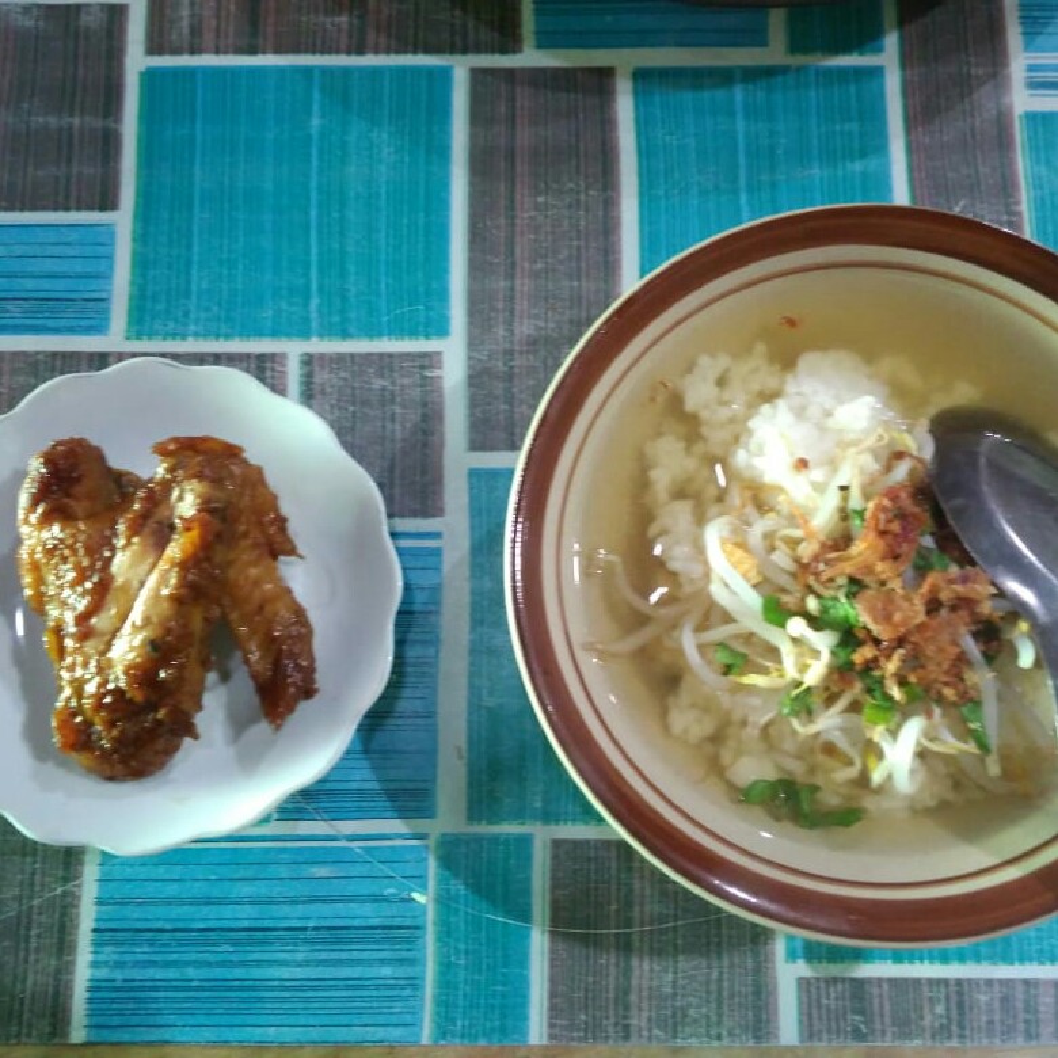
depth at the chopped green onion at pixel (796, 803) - 0.408 m
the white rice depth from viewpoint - 0.426 m
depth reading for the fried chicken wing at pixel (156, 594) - 0.402 m
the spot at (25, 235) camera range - 0.451 m
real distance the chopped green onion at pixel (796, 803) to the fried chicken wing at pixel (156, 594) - 0.168 m
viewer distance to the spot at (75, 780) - 0.415 m
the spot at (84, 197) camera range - 0.451 m
